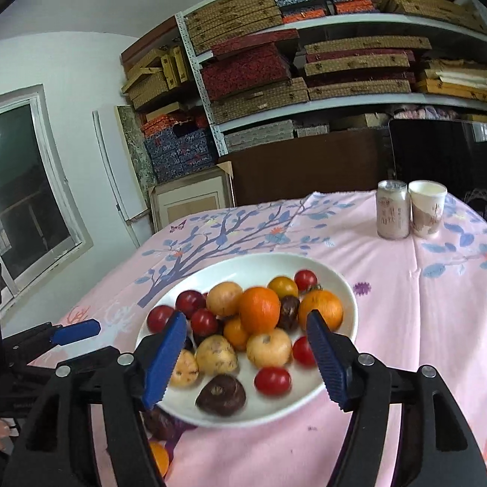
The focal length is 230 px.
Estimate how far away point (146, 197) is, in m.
1.527
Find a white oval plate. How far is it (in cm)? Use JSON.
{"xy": [255, 269], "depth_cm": 34.5}
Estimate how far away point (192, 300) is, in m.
0.261
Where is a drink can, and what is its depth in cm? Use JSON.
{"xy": [392, 196], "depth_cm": 31.1}
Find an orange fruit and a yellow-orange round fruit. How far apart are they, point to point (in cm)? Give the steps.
Orange fruit: at (259, 303), depth ≈ 20.1 cm
Yellow-orange round fruit: at (282, 284), depth ≈ 26.6 cm
Difference in the image plane ≈ 3.1 cm
Depth difference = 26.6 - 20.1 = 6.5 cm
Total distance = sqrt(difference in the image plane^2 + depth difference^2) = sqrt(3.1^2 + 6.5^2) = 7.2 cm
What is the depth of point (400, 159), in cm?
80.3
